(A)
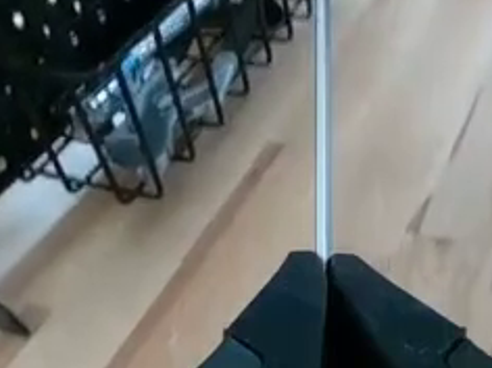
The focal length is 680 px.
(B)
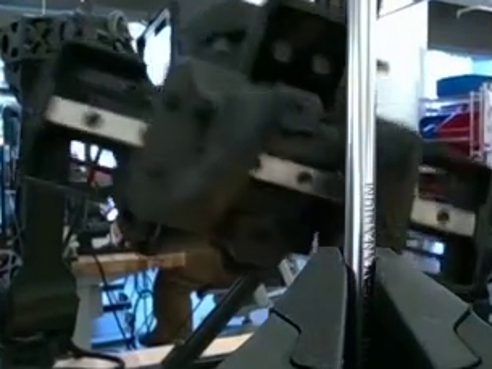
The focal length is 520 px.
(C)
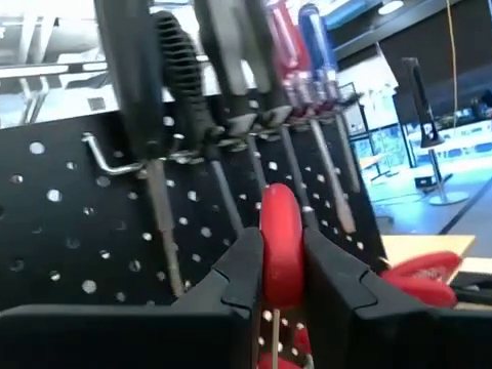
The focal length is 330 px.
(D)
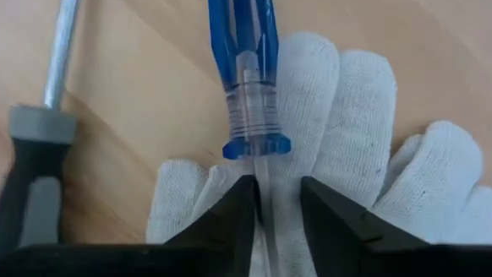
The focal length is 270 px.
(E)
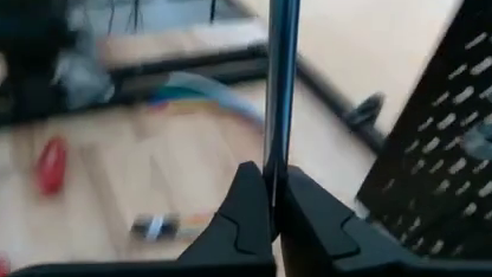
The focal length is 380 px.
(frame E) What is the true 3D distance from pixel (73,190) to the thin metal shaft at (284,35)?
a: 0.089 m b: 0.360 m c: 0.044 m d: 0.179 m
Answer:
b
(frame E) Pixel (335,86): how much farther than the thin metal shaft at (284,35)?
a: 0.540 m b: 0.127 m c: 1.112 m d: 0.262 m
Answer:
a
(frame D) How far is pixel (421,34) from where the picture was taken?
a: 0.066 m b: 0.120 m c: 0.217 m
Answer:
b
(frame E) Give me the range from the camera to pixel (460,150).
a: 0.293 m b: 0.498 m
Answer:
a
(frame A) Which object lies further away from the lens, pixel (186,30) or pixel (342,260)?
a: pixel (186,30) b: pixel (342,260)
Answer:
a
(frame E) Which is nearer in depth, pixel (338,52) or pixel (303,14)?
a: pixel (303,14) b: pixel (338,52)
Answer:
b
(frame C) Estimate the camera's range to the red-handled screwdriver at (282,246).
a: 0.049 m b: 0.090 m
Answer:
b
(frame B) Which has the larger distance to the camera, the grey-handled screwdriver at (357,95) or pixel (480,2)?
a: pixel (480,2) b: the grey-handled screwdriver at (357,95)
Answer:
a
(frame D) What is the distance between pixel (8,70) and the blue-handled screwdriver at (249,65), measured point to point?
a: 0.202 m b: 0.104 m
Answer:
b
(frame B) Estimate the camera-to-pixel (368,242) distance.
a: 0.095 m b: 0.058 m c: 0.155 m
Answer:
a
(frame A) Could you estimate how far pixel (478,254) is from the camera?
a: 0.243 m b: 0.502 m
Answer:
a
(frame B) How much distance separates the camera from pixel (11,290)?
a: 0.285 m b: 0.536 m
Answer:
b
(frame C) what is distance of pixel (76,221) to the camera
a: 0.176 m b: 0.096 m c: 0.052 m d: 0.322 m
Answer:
a
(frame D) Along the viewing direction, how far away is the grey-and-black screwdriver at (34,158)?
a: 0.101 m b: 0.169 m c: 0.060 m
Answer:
a
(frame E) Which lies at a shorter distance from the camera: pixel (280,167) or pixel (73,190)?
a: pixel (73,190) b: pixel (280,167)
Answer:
b
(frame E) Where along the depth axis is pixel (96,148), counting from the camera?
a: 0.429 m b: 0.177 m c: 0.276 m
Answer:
a
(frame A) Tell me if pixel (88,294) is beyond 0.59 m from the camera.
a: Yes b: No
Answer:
b
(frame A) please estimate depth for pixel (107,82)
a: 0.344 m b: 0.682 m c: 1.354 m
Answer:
a
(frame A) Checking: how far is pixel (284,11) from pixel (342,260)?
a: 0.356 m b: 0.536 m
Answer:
a
